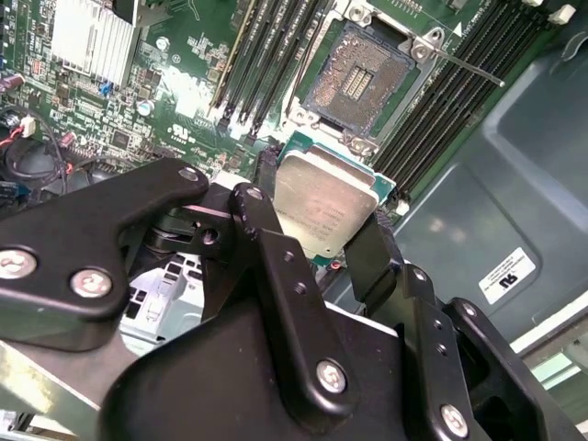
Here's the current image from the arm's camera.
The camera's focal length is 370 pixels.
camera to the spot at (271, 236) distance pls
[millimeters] 93 millimeters
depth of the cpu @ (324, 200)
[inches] 5.8 inches
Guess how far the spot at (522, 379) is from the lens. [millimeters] 94 millimeters
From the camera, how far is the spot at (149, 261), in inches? 4.0 inches
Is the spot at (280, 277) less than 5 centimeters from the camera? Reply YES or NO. NO
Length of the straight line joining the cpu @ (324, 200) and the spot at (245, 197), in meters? 0.046 meters
